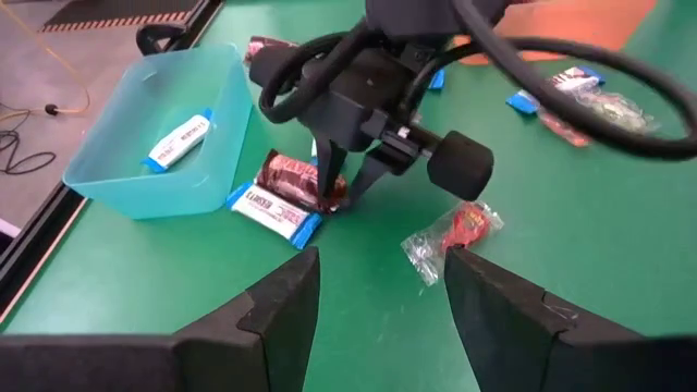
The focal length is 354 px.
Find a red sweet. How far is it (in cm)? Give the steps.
Location: (453, 231)
Opposite edges: (413, 264), (491, 211)
Size in the image = √((491 − 413)² + (264 − 211)²) = 94 px
Real size ≈ 7.5 cm
Distance = focal length × real size / size in the image = 354 × 7.5 / 94 = 28.2 cm
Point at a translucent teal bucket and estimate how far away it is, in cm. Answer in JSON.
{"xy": [153, 135], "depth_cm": 40.4}
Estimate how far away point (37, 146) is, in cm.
195.7
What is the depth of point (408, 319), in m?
0.247
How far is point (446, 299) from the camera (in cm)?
25.1
